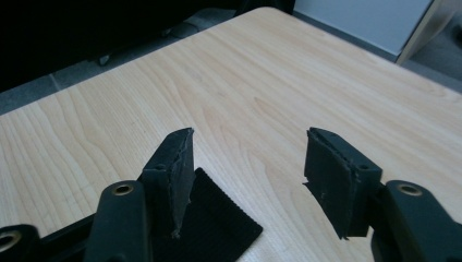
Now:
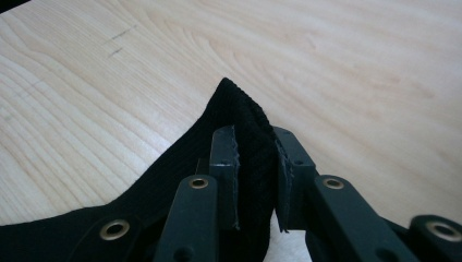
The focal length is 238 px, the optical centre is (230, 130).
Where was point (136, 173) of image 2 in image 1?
out of view
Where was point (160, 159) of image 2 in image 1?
out of view
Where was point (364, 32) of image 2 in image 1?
[445, 188]
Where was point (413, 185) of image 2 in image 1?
out of view
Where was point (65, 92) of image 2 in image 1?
hidden
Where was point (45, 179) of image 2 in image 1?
out of view
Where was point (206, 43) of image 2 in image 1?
[262, 168]
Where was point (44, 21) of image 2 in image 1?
[104, 103]
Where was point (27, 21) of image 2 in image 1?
[90, 101]
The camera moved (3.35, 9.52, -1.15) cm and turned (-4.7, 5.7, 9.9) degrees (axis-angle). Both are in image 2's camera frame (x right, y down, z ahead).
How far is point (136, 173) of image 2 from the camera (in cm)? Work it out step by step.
Match in image 1: out of view, so can't triangulate
Depth by eye: about 15.3 cm
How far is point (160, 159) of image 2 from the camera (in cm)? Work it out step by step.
Match in image 1: out of view, so can't triangulate
Depth by eye: about 15.2 cm
